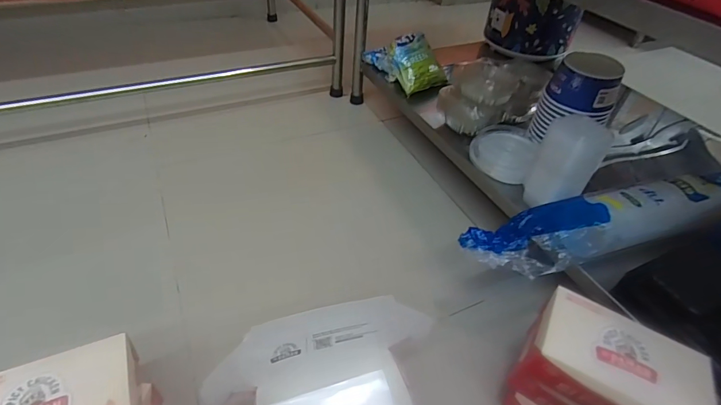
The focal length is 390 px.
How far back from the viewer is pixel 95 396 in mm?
441

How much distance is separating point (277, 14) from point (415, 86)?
2.973 ft

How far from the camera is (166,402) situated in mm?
559

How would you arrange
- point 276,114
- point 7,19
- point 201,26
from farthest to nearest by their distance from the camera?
point 201,26 → point 7,19 → point 276,114

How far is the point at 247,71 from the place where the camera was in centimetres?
118.2

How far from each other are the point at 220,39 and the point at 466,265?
1493 millimetres

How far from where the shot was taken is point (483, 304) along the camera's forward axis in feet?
2.303

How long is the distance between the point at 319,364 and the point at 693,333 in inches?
19.42

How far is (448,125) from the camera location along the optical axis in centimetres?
89.1

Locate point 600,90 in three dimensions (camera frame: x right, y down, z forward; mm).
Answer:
(425, -199, 697)

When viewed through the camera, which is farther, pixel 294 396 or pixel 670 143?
pixel 670 143

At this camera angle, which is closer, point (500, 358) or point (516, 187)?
point (500, 358)

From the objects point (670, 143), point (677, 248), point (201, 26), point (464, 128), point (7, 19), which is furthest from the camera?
point (670, 143)

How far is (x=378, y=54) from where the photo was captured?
3.501ft

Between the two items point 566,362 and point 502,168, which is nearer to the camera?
point 566,362

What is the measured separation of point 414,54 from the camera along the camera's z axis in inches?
38.29

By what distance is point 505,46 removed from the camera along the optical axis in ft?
3.745

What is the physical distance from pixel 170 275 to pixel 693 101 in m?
1.290

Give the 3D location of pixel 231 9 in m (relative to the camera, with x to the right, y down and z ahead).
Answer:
(-0.526, -0.788, 1.605)

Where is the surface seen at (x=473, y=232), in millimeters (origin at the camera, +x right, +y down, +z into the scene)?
(173, 45, 602)

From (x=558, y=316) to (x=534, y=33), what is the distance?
0.892 meters

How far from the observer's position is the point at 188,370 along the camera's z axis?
23.38 inches

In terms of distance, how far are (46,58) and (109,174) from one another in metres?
0.754
